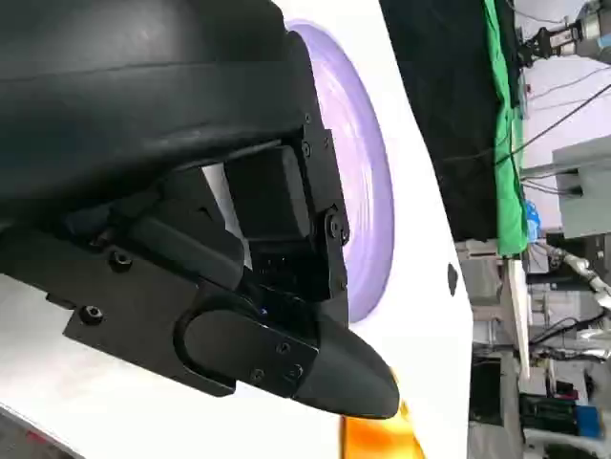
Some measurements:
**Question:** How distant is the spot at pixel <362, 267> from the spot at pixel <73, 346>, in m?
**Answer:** 0.207 metres

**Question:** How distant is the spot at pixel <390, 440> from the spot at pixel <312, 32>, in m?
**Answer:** 0.295 metres

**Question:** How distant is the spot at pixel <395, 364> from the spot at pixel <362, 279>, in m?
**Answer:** 0.142 metres

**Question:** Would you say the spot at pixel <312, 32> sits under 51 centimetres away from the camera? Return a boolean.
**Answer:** True

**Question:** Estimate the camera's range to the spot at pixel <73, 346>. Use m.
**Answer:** 0.124 metres

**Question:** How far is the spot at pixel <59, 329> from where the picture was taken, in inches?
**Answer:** 4.8 inches

